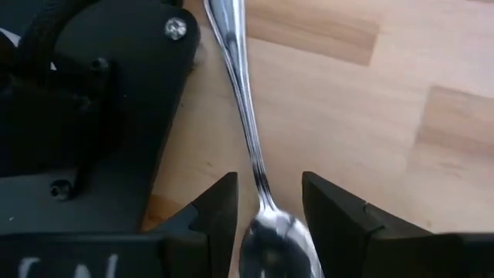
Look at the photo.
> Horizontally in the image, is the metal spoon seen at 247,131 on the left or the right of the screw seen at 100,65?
right
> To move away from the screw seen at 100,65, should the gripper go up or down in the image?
down
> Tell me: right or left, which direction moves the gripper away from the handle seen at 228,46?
right
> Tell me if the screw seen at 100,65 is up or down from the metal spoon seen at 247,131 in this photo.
up
